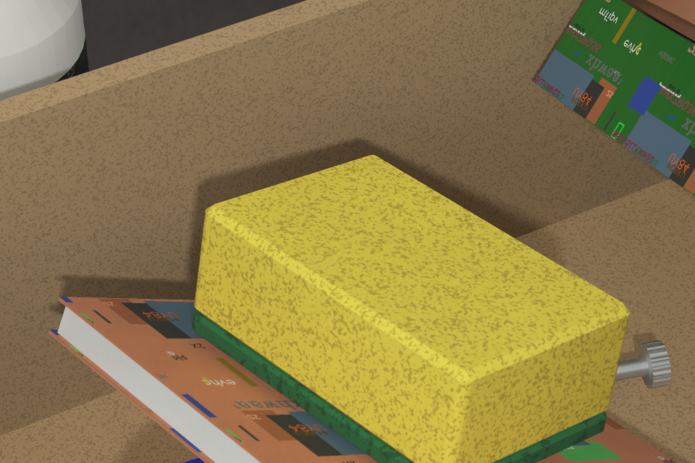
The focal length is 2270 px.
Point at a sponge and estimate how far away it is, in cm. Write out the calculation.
Position in the image: (407, 319)
Edges: (207, 208), (591, 436)
Apparent size = √((591 − 207)² + (436 − 208)²) = 447 px
Actual size ≈ 11.7 cm
Depth = focal length × actual size / apparent size = 2270 × 11.7 / 447 = 59.4 cm
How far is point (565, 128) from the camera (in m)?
0.736
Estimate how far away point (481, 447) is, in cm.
56.0
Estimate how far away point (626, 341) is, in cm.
71.9
